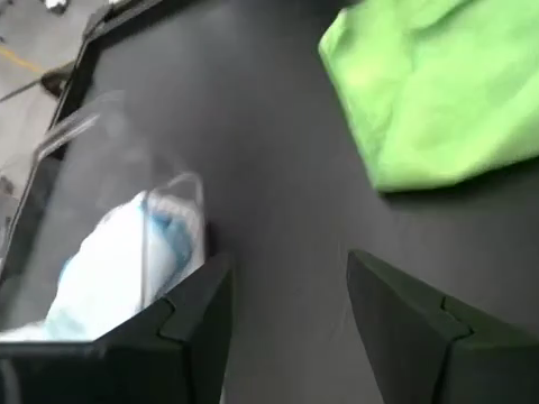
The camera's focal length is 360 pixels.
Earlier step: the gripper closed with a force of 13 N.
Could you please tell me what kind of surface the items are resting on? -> A dark, flat tabletop
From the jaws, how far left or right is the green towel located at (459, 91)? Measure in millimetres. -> 118 mm to the right.
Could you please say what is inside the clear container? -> A white and light blue bundle
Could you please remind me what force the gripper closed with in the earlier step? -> 13 N
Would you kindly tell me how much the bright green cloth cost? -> I'm sorry, but I can't tell its price from the photo.
